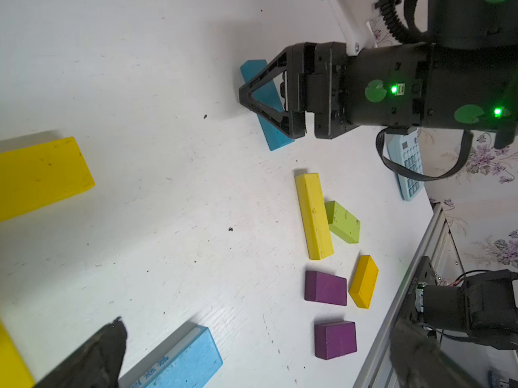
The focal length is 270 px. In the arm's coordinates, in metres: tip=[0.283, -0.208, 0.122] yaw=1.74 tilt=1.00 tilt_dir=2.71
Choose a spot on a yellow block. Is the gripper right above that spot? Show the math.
Yellow block: at (8, 184)
Going straight down, the gripper lands at: (140, 306)
Offset right in the picture ≈ -0.077 m
Offset up in the picture ≈ 0.060 m
Picture right, in the arm's axes = (cos(yaw), sin(yaw)) = (cos(1.74), sin(1.74)) = (-0.168, 0.986)
Picture up, in the arm's axes = (-sin(yaw), cos(yaw)) = (-0.986, -0.168)
Move = offset right × picture right + offset up × picture up = -0.077 × (-0.168, 0.986) + 0.060 × (-0.986, -0.168) = (-0.046, -0.086) m
Goal = tip + move = (0.283, -0.208) + (-0.046, -0.086) = (0.237, -0.294) m
Distance to move = √((-0.046)² + (-0.086)²) = 0.098 m
Lined up (within 0.02 m)? 0.098 ≥ 0.02, so no
